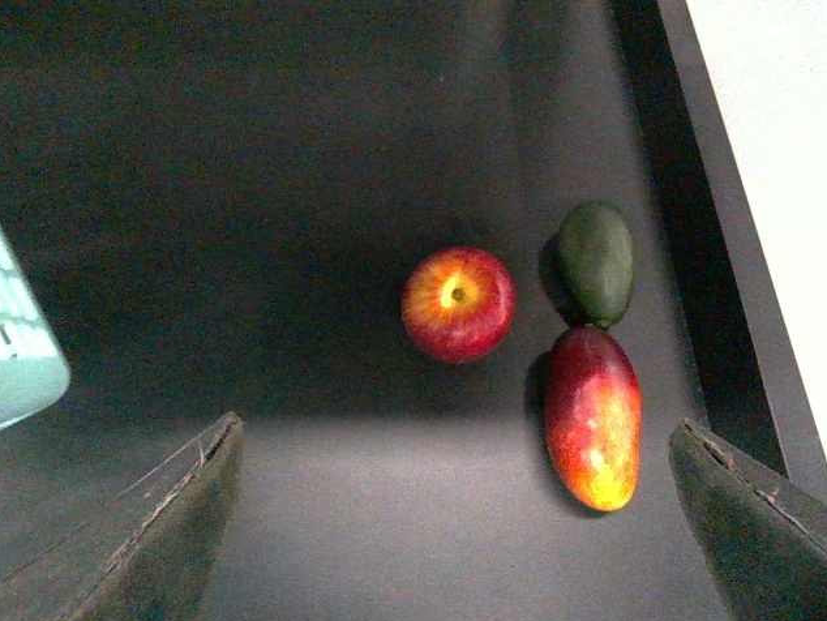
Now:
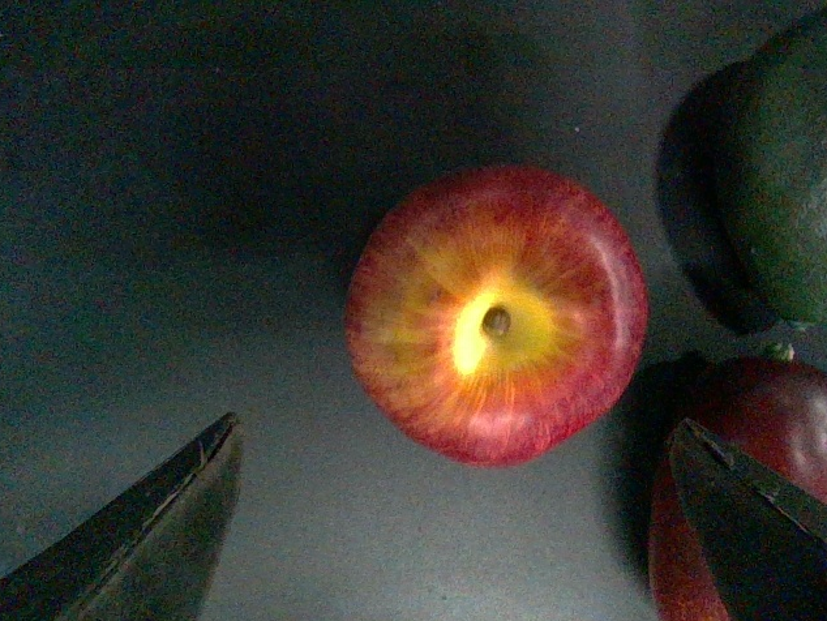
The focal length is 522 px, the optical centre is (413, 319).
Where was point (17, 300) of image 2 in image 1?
[260, 314]
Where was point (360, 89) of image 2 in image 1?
[408, 237]
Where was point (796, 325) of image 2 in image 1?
[599, 323]
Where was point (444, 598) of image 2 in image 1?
[444, 459]
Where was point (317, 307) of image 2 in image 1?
[387, 320]
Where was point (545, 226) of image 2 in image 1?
[471, 258]
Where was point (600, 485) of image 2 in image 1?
[522, 406]
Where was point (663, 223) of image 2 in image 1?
[542, 289]
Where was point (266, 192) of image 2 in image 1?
[367, 274]
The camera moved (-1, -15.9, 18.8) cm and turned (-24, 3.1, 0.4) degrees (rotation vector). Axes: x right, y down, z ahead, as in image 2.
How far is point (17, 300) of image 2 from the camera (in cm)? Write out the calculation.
Same point in image 1: (260, 314)
Lens distortion: small
With the camera's turn undone = (260, 314) rotated by (24, -3.1, -0.4) degrees = (210, 80)
Parallax in y = 80 - 300 = -220 px
Pixels from centre = 80 - 319 = -239 px
Depth = (focal length * move down - pixels from centre * move ahead) / parallax = (522 * (-15.9) - (-239) * 18.8) / (-220) = (-8299.8 - (-4493.2)) / (-220) = -3806.6 / (-220) = 17.3 cm
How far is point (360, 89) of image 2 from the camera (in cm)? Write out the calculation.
Same point in image 1: (408, 237)
Lens distortion: small
With the camera's turn undone = (408, 237) rotated by (24, -3.1, -0.4) degrees = (374, -19)
Parallax in y = -19 - 89 = -108 px
Pixels from centre = -19 - 319 = -338 px
Depth = (focal length * move down - pixels from centre * move ahead) / parallax = (522 * (-15.9) - (-338) * 18.8) / (-108) = (-8299.8 - (-6354.4)) / (-108) = -1945.4 / (-108) = 18.0 cm
